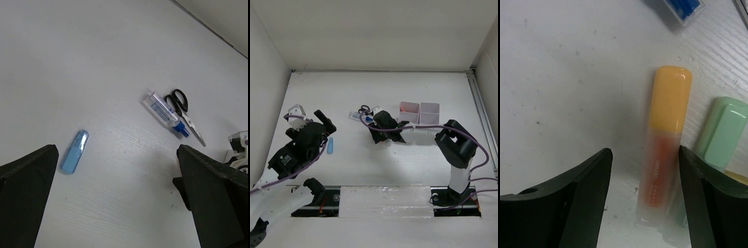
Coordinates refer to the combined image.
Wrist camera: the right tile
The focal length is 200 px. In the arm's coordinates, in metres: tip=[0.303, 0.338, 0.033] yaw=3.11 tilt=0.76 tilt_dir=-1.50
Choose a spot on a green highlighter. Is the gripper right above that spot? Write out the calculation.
Green highlighter: at (721, 134)
Where the gripper would land: (645, 151)
Gap right in the picture ≈ 0.053 m
Gap up in the picture ≈ 0.014 m
Picture right, in the arm's axes = (cos(yaw), sin(yaw)) = (cos(3.11), sin(3.11)) = (-1.000, 0.032)
Picture up, in the arm's axes = (-sin(yaw), cos(yaw)) = (-0.032, -1.000)
Move = gap right * picture right + gap up * picture up = 0.053 * (-1.000, 0.032) + 0.014 * (-0.032, -1.000) = (-0.053, -0.012) m
Target = tip + move = (0.303, 0.338) + (-0.053, -0.012) = (0.250, 0.326) m
Length of the move = sqrt((-0.053)^2 + (-0.012)^2) = 0.054 m
Lined up (within 0.02 m)? 0.054 >= 0.02, so no
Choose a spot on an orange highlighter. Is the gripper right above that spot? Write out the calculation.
Orange highlighter: at (664, 149)
Where the gripper would land: (645, 151)
Gap right in the picture ≈ 0.014 m
Gap up in the picture ≈ 0.003 m
Picture right, in the arm's axes = (cos(yaw), sin(yaw)) = (cos(3.11), sin(3.11)) = (-1.000, 0.032)
Picture up, in the arm's axes = (-sin(yaw), cos(yaw)) = (-0.032, -1.000)
Move = gap right * picture right + gap up * picture up = 0.014 * (-1.000, 0.032) + 0.003 * (-0.032, -1.000) = (-0.014, -0.003) m
Target = tip + move = (0.303, 0.338) + (-0.014, -0.003) = (0.289, 0.335) m
Length of the move = sqrt((-0.014)^2 + (-0.003)^2) = 0.014 m
Lined up (within 0.02 m)? 0.014 < 0.02, so yes
